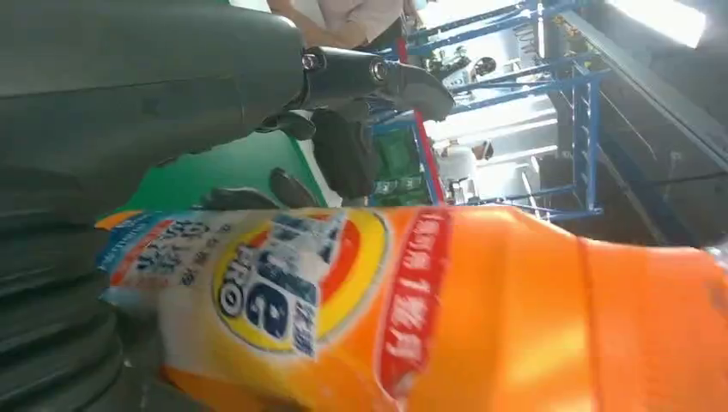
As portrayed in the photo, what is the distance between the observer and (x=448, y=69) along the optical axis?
320.3 centimetres

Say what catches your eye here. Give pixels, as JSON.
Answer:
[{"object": "held bottle", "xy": [481, 310]}]

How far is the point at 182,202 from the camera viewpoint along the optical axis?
452mm
